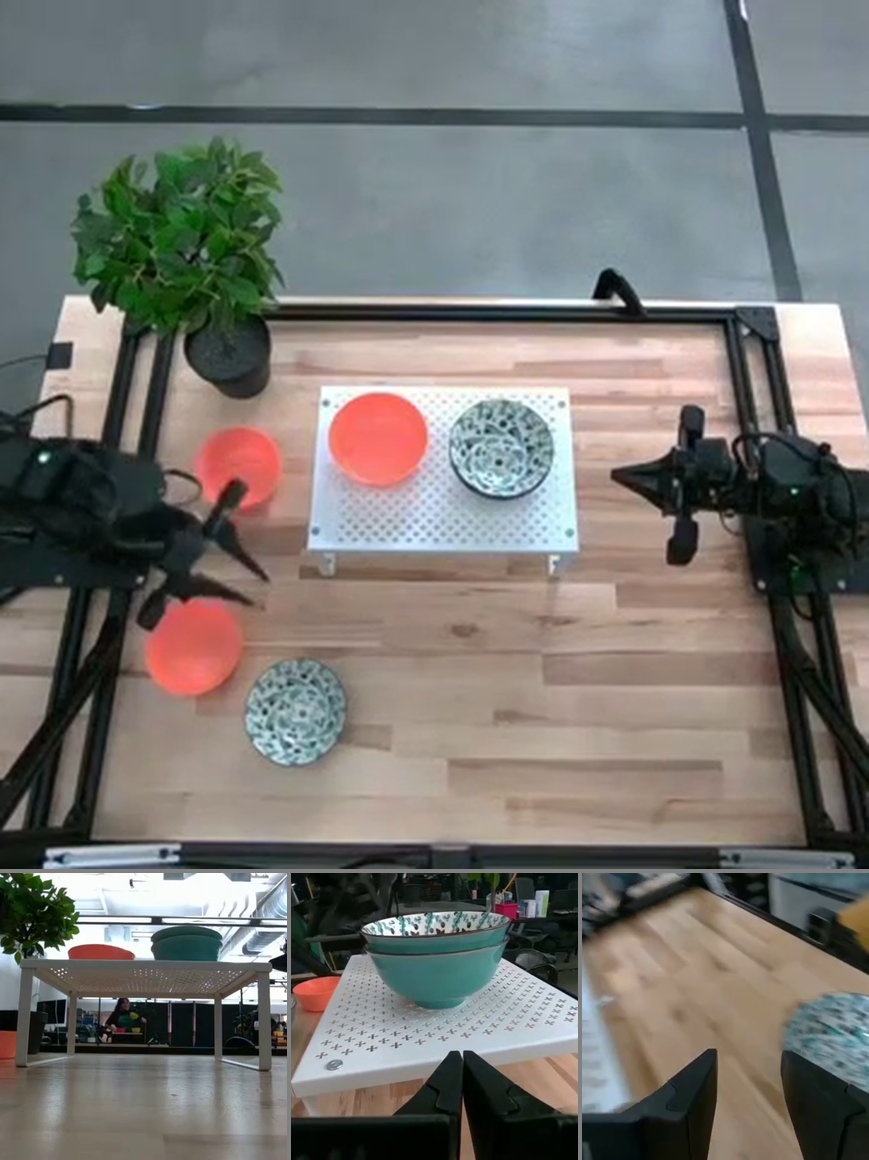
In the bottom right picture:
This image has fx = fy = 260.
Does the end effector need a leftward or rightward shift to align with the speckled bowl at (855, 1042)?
right
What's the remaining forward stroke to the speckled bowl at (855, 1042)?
0.155 meters
